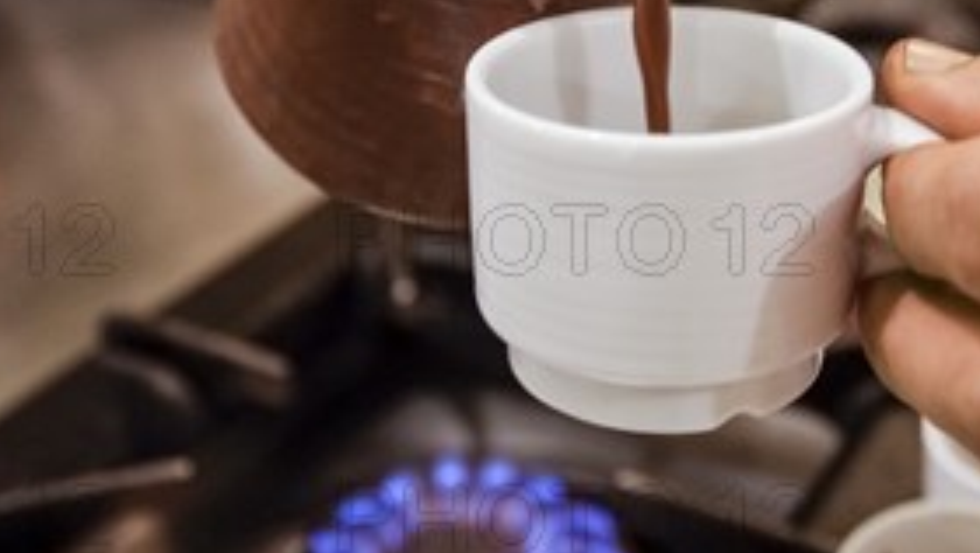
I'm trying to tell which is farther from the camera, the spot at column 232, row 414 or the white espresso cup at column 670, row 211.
The spot at column 232, row 414.
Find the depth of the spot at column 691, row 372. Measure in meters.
Around 0.428 m.
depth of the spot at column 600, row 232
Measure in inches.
Around 16.4 in.
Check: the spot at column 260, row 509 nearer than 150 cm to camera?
Yep.
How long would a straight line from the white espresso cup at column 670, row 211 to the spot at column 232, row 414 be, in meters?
Around 0.240 m.
